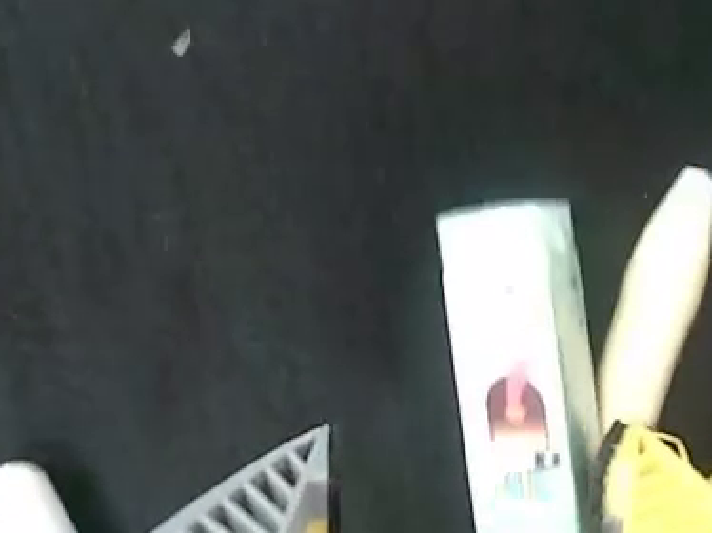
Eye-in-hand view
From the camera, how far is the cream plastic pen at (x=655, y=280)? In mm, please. Around 136 mm.
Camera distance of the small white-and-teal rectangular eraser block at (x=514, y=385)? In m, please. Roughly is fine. 0.13 m, roughly.
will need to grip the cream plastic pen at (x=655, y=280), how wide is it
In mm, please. About 12 mm.
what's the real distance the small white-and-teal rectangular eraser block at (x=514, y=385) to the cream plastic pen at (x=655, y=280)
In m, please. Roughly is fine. Approximately 0.03 m.
